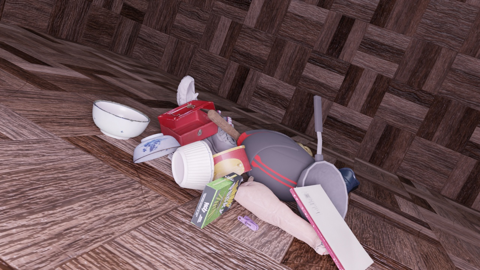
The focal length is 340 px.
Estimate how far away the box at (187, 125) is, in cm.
111.5
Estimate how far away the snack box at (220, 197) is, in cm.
69.7
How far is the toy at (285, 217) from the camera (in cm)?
80.1
